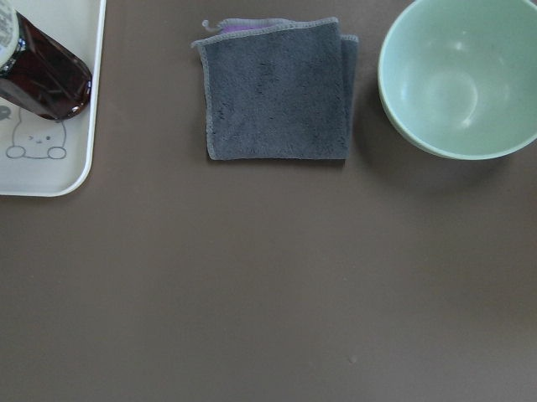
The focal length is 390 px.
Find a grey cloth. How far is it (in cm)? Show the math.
Position in the image: (277, 93)
Edges: (204, 89), (351, 89)
Apparent size = 351 - 204 = 147 px
Actual size ≈ 13.2 cm
Depth = focal length · actual size / apparent size = 390 · 13.2 / 147 = 35.0 cm
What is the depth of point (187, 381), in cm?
33.2
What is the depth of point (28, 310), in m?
0.350
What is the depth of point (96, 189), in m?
0.355
